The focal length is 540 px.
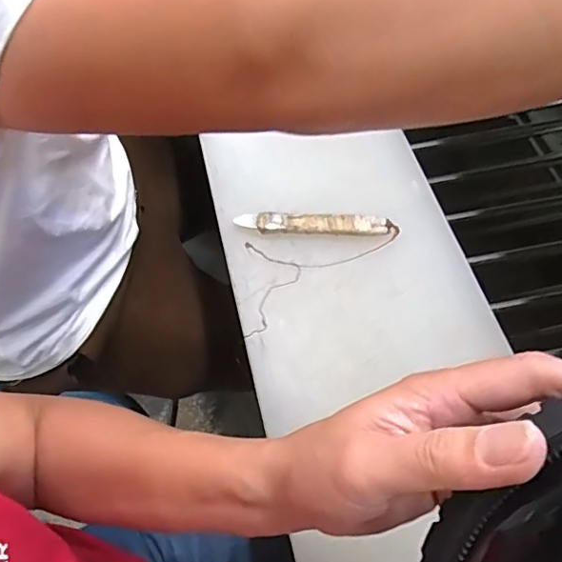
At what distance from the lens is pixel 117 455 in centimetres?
33.8

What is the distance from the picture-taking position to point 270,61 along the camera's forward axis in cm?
25.4

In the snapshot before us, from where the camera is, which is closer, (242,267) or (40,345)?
(242,267)

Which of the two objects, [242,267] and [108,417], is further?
[242,267]

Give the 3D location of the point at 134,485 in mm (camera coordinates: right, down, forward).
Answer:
(-92, 129, 331)

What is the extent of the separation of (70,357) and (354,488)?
20.67 inches

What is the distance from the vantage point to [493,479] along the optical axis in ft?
0.620

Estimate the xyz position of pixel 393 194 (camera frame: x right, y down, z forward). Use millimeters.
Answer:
(132, -101, 650)

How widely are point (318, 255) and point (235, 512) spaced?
327 mm

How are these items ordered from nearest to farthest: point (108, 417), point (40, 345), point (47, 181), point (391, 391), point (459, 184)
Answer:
point (391, 391) < point (108, 417) < point (47, 181) < point (40, 345) < point (459, 184)

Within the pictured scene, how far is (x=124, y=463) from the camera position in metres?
0.334

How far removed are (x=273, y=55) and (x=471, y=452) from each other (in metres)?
0.187

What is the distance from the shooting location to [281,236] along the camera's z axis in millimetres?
586

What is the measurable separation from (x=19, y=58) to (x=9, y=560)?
27.3cm

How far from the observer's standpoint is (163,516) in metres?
0.332

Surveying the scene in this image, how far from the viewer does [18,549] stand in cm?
29.3

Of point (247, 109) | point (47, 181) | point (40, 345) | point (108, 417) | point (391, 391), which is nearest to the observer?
point (391, 391)

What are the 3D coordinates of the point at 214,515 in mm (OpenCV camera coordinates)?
(-38, 134, 300)

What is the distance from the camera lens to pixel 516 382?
23.1cm

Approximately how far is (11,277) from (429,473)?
0.520 metres

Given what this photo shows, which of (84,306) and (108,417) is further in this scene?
(84,306)

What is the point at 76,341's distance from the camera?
64.8 cm

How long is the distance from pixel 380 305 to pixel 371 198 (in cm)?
15.5
